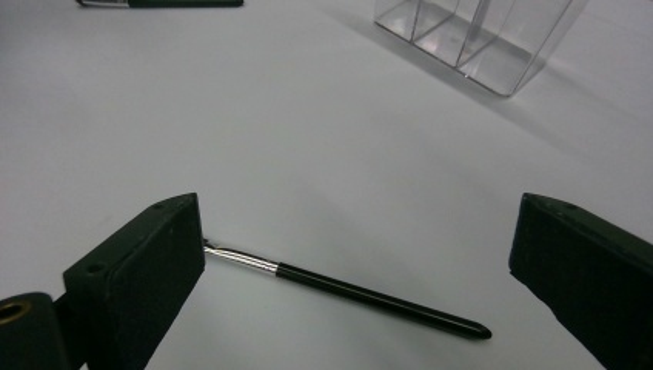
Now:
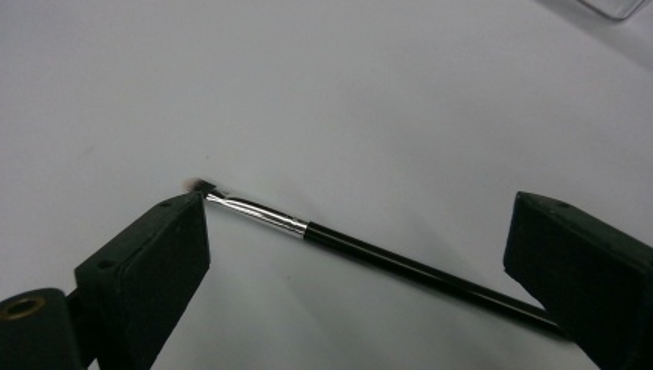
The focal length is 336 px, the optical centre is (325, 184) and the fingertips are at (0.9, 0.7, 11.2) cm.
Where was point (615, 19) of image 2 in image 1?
[504, 95]
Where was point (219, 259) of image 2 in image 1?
[206, 295]
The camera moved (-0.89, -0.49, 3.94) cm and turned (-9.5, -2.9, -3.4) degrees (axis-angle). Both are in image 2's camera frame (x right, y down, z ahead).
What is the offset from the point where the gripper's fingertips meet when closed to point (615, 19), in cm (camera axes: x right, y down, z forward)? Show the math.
Match in image 1: (504, 95)
Lens distortion: small
Corrected for the turn = (504, 95) rotated by (9.5, 2.9, 3.4) degrees = (545, 41)
Disparity in x = 545 - 615 = -70 px
Pixels from centre = 545 - 325 = 220 px
Depth = (focal length · move right - pixels from centre · move ahead) / disparity = (336 · (-0.89) - 220 · 3.94) / (-70) = (-299.04 - 866.8) / (-70) = -1165.84 / (-70) = 16.7 cm
Right of the camera = (x - centre x) · depth / focal length = (615 - 325) · 16.7 / 336 = 14.4 cm
Down from the camera = (y - centre y) · depth / focal length = (19 - 184) · 16.7 / 336 = -8.2 cm
Offset = (right, down, depth) - fingertips = (14.4, -8.2, 16.7) - (0.9, 0.7, 11.2) = (13.5, -8.9, 5.5) cm
If I closed now, would that point be between the fingertips? no
